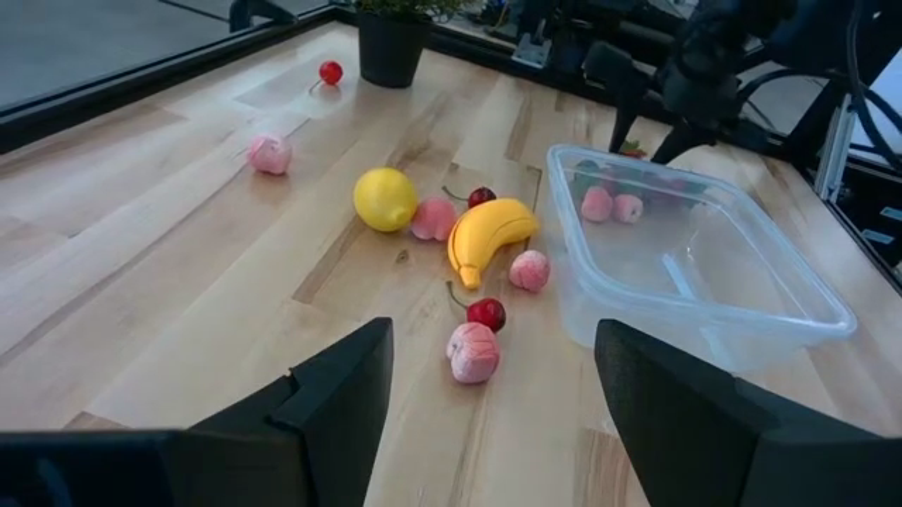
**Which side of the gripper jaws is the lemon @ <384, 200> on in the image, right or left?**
left

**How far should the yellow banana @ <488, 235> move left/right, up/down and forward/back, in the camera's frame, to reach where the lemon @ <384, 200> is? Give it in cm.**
8.7 to the left, 2.9 up and 0.3 back

